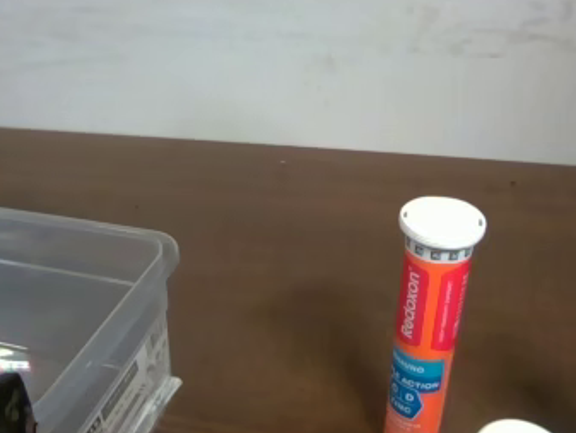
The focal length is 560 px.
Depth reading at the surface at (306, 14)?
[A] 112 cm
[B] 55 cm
[B]
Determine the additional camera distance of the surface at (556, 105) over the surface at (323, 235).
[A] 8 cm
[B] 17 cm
[A]
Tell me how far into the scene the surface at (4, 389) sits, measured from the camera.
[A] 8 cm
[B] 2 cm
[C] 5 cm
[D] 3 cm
[A]
